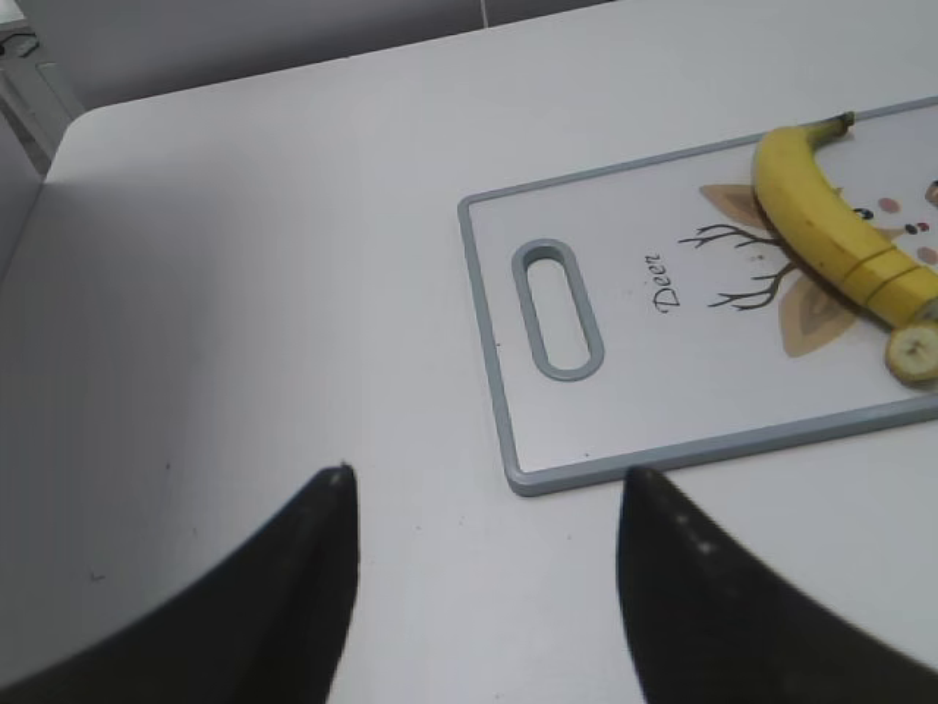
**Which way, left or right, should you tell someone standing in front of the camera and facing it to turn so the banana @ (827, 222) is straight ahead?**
left

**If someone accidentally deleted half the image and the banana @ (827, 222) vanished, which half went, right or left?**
right

